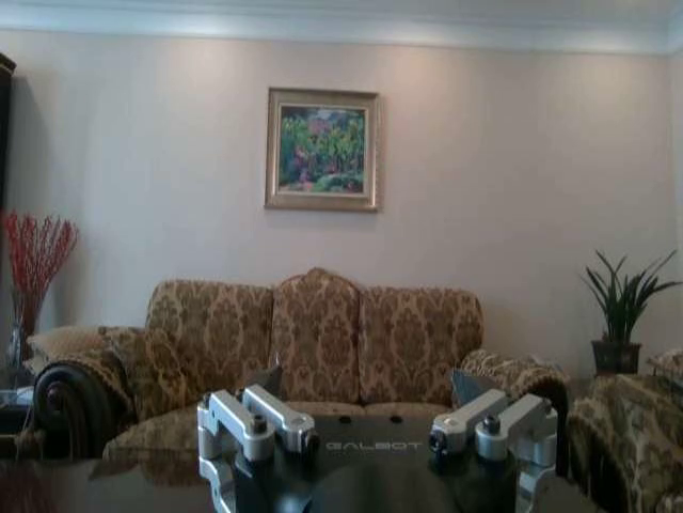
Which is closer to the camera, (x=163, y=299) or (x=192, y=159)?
(x=163, y=299)

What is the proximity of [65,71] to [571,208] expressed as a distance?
367.9 centimetres

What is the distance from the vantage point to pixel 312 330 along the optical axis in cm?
204.5

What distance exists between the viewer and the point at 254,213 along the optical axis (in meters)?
2.40

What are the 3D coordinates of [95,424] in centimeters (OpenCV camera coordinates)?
(-102.6, 49.7, 141.8)

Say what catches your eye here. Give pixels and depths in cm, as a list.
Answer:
- potted plant [624,310]: 220.6 cm

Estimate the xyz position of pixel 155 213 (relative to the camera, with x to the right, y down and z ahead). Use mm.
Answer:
(-1301, -261, 2374)

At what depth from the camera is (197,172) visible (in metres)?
2.41

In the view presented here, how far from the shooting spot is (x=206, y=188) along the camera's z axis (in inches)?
94.53

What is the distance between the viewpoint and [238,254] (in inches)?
93.63

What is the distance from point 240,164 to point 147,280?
2.827ft

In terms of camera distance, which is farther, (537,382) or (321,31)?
(321,31)

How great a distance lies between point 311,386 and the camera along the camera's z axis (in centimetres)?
194.7

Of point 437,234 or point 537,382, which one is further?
point 437,234

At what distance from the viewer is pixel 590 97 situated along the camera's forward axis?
8.348 ft

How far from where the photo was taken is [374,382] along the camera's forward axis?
6.415 feet

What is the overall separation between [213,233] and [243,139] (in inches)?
21.12

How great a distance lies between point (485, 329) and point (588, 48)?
5.868 ft
